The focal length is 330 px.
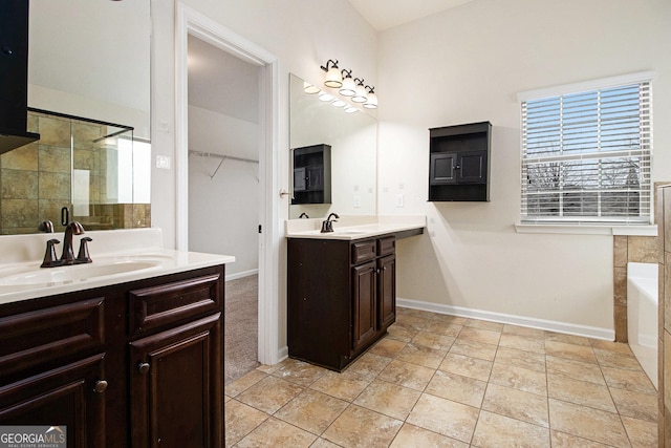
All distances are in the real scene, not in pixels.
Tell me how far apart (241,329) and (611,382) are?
9.22 feet

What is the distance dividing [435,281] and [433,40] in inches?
102

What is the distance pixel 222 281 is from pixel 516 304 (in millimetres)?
2924

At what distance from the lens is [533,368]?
234 centimetres

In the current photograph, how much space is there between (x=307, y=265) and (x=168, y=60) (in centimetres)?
150

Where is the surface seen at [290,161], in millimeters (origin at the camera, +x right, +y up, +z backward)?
(-342, 483, -2561)

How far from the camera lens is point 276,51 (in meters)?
2.41

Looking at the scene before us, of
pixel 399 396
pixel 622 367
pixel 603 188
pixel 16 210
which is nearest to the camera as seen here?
pixel 16 210

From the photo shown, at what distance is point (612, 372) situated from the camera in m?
2.27

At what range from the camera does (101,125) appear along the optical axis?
5.00ft

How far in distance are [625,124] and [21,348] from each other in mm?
3920

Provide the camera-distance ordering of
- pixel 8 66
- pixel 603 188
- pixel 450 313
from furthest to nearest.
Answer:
pixel 450 313, pixel 603 188, pixel 8 66

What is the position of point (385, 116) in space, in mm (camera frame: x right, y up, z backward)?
(579, 1243, -3873)

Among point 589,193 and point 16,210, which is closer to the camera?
point 16,210

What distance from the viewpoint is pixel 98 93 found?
152 centimetres

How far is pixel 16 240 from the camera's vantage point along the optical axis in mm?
1253

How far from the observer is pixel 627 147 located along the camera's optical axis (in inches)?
109

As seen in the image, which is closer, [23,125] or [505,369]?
[23,125]

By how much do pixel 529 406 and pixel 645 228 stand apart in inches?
73.8

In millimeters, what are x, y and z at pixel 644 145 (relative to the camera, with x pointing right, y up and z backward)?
(2515, 640, -2715)

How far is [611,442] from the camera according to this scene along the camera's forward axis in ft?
5.22

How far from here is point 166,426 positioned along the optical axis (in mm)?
1183
